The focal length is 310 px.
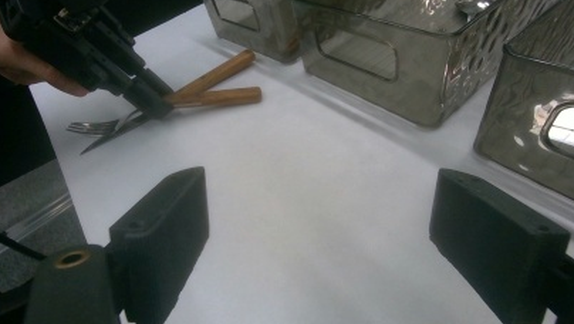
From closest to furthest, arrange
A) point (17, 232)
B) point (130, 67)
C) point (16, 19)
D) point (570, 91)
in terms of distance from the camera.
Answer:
1. point (570, 91)
2. point (16, 19)
3. point (130, 67)
4. point (17, 232)

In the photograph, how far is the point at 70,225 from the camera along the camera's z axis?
45.75 inches

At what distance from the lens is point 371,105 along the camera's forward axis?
0.266m

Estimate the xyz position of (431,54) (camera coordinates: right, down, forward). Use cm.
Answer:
(8.9, -6.7, 19.0)

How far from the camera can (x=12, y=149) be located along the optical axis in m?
1.144

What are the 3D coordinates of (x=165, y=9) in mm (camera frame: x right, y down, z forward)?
(-247, -311, 630)

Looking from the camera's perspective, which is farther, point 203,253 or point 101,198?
point 101,198

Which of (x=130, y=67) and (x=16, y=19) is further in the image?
(x=130, y=67)

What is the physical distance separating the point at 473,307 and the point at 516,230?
112 mm

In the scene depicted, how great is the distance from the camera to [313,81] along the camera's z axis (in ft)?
1.007

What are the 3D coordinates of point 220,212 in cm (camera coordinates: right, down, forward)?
(-4.7, 3.6, 22.3)

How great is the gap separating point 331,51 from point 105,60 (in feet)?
0.625

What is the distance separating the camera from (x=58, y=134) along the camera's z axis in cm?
33.8

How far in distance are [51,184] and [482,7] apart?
1.598 meters

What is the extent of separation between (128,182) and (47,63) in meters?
0.108

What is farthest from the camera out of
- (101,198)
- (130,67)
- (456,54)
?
(130,67)

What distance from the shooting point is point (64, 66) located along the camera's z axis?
0.782 feet

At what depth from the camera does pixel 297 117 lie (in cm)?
27.6

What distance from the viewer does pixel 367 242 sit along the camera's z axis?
18.6 centimetres

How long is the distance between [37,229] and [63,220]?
98 mm

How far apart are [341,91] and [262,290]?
0.619 ft

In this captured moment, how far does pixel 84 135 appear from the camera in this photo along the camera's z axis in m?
0.326

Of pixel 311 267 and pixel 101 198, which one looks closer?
pixel 311 267
